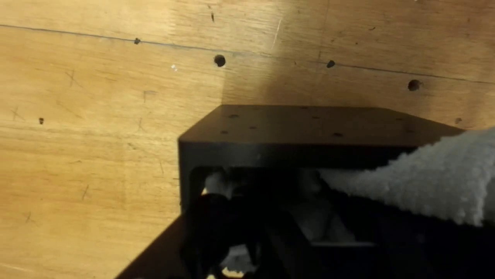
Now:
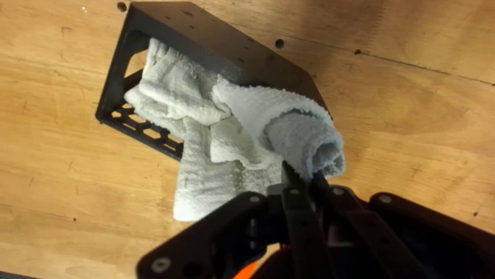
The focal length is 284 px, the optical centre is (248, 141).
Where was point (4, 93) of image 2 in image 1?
[61, 178]
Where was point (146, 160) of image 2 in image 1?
hidden
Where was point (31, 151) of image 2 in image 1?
[87, 248]
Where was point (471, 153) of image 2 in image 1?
out of view
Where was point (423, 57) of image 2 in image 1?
out of view
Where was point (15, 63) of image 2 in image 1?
[81, 139]
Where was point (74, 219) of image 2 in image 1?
out of view
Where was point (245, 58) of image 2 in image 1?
moved
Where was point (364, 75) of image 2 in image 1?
out of view
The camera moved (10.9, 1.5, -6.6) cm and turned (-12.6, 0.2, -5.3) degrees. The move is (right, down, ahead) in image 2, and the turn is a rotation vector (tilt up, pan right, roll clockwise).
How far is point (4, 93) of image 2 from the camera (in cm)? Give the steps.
Match in image 1: (61, 178)
Lens distortion: small
Without the rotation = (61, 178) rotated by (12.6, -0.2, 5.3) degrees = (59, 98)
Shift in x = 59 - 4 = 55 px
Pixels from centre = 59 - 248 = -189 px
Depth = (focal length × move right - pixels from centre × move ahead) / shift = (284 × 10.9 - (-189) × (-6.6)) / 55 = (3095.6 - 1247.4) / 55 = 1848.2 / 55 = 33.6 cm
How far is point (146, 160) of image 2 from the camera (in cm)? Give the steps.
Match in image 1: hidden, so can't triangulate
Depth ≈ 35.8 cm
